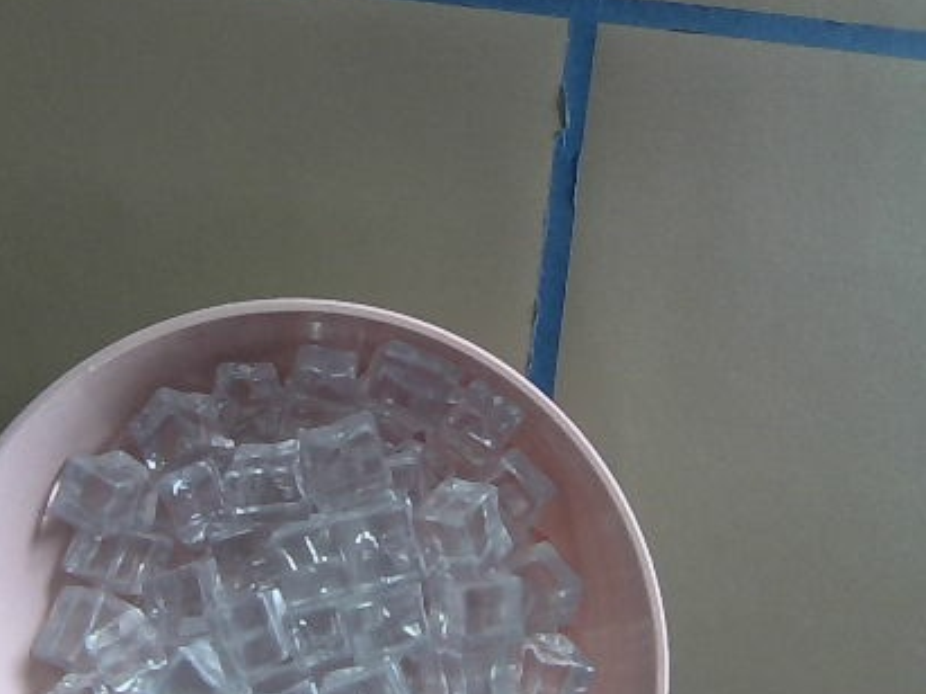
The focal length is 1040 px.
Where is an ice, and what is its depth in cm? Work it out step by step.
Position in the image: (102, 492)
Edge pixels: (52, 492), (154, 492)
Size in pixels = 154 − 52 = 102 px
Physical size ≈ 3.1 cm
Distance from the camera = focal length × physical size ÷ size in pixels = 1040 × 3.1 ÷ 102 = 31.6 cm
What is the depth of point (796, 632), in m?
0.382
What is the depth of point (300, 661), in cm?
32.1
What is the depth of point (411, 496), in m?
0.323
